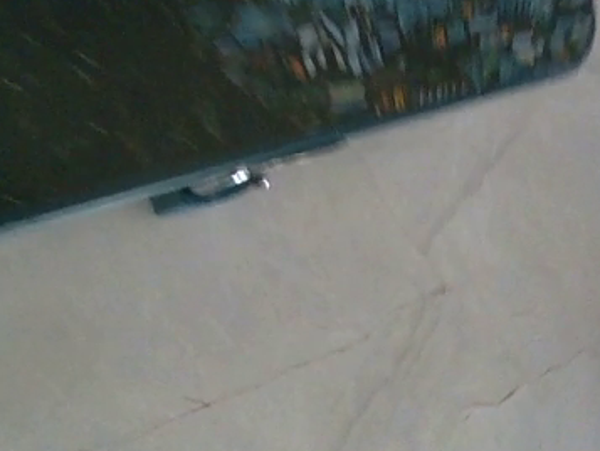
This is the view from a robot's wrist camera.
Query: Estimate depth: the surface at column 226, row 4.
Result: 11.4 centimeters
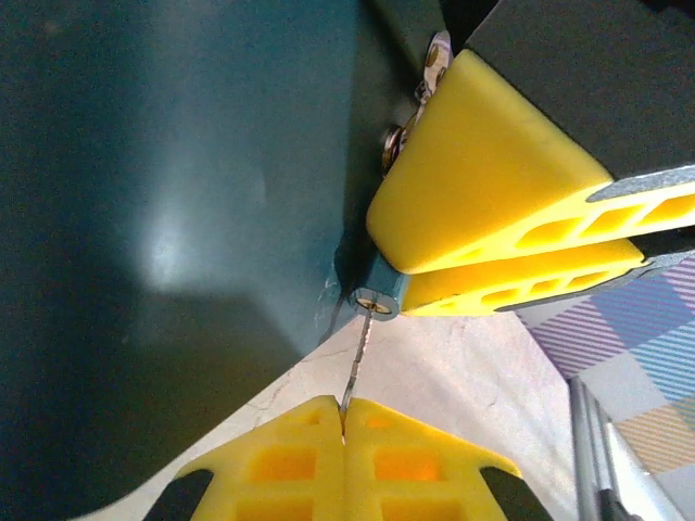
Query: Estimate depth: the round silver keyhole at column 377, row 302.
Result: 9.4 centimeters
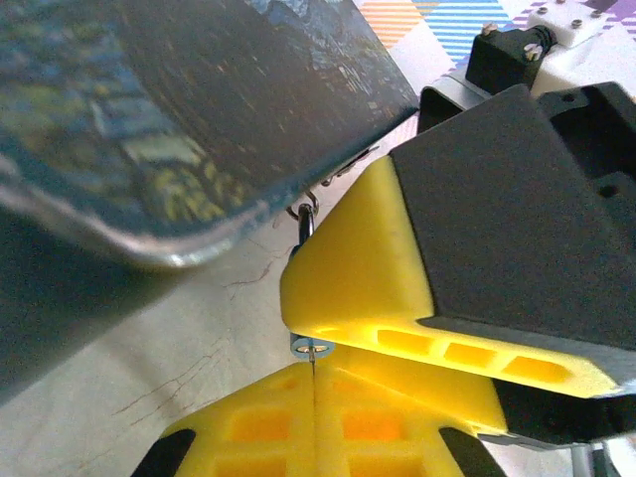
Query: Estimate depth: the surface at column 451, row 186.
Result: 6.9 centimeters
